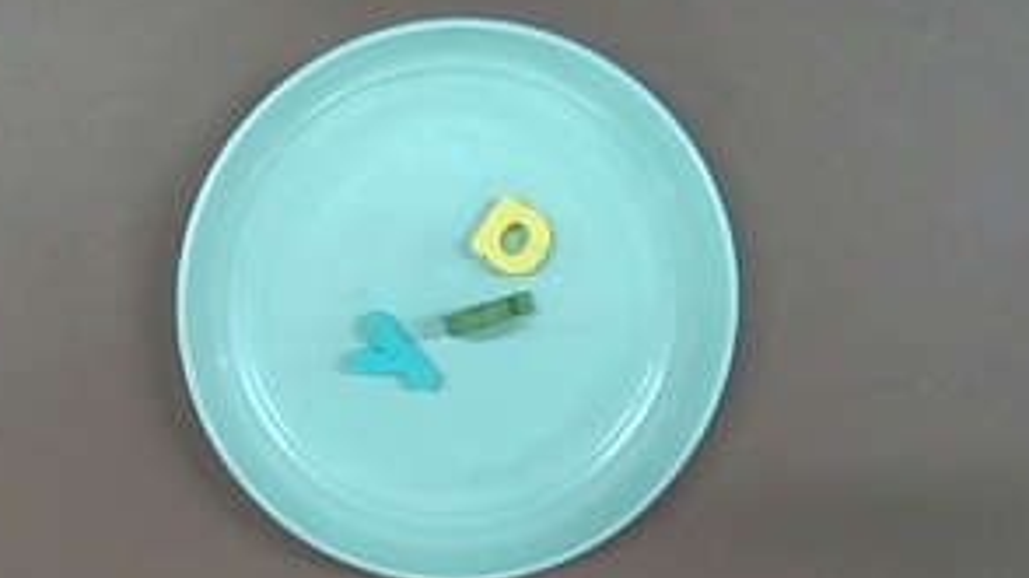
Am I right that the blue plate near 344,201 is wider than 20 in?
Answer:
No
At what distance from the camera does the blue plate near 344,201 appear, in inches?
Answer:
I'd say 19.3 in.
